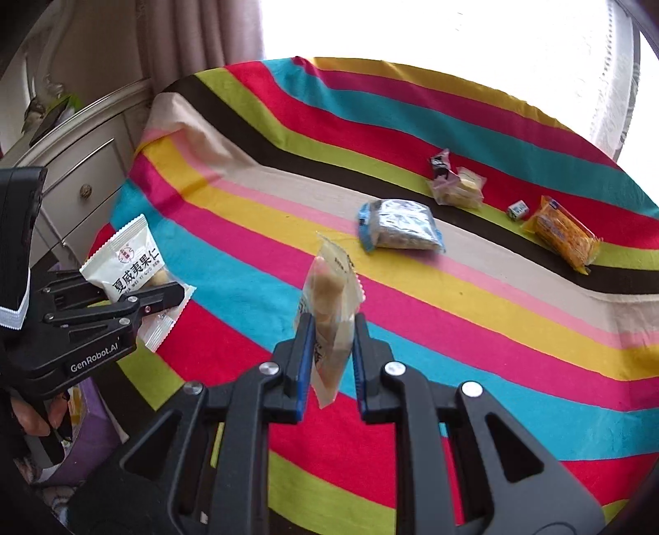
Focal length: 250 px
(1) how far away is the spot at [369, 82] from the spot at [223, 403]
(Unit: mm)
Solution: About 484 mm
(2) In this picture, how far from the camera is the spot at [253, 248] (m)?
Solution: About 0.262 m
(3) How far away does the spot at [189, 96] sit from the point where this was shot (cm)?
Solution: About 26.7 cm
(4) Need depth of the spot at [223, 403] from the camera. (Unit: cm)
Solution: About 6.5 cm
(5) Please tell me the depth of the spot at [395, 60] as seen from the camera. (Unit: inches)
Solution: About 13.4 in
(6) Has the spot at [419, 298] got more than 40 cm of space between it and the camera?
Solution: Nope
